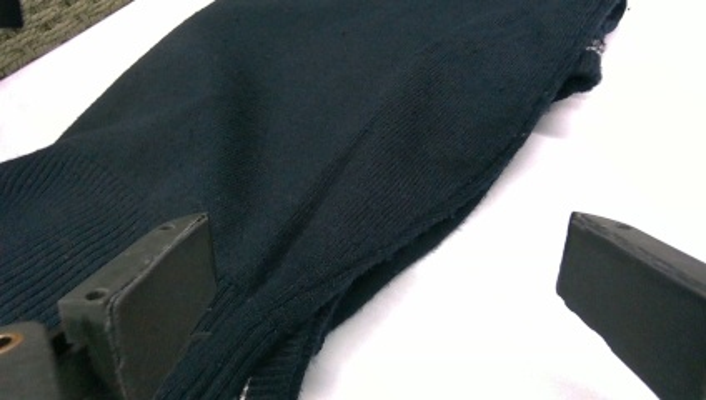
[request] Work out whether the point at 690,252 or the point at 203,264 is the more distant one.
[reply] The point at 690,252
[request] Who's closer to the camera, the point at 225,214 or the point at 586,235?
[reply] The point at 586,235
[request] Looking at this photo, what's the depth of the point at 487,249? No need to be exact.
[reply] 143 mm
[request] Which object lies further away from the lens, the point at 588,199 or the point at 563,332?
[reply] The point at 588,199
